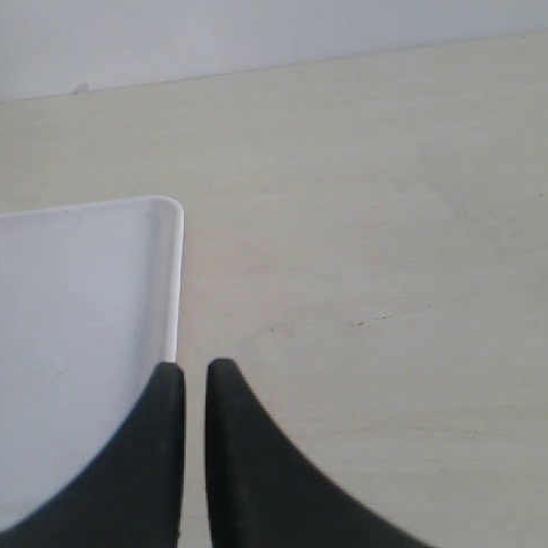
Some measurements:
<question>Does the white tray seen at <32, 336> lie closer than 490mm to the tips of the claw? Answer yes or no.</question>
<answer>Yes</answer>
